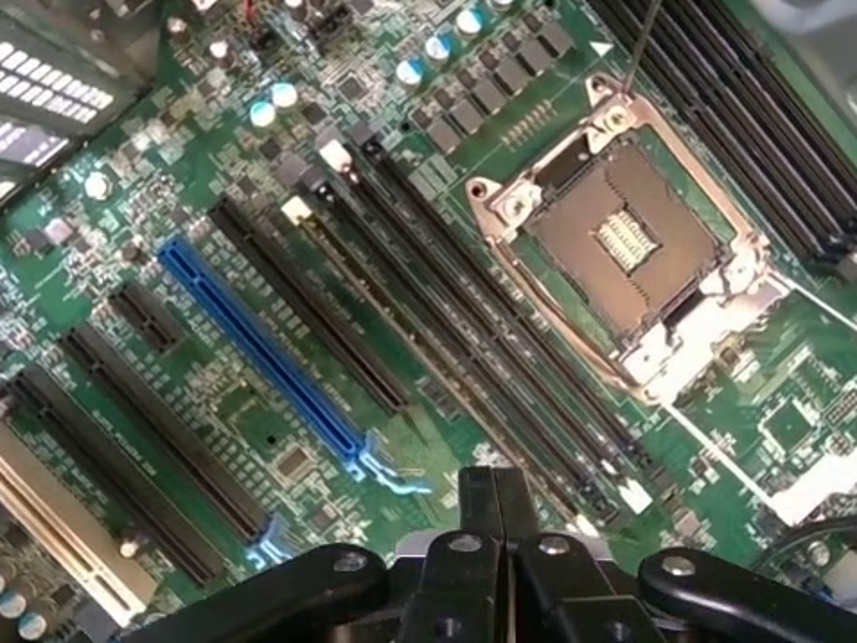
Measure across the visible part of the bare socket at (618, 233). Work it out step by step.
Real size ≈ 8.7 cm
Opposite edges: (548, 149), (712, 345)
Size in pixels = √((712 − 548)² + (345 − 149)²) = 256 px
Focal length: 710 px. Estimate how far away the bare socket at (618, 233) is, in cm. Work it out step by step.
Depth = focal length × real size / size in pixels = 710 × 8.7 / 256 = 24.1 cm
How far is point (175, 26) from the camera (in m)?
0.220
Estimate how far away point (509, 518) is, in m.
0.125
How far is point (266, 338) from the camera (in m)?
0.226
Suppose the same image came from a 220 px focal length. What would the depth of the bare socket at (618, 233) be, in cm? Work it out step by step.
Depth = focal length × real size / size in pixels = 220 × 8.7 / 256 = 7.5 cm
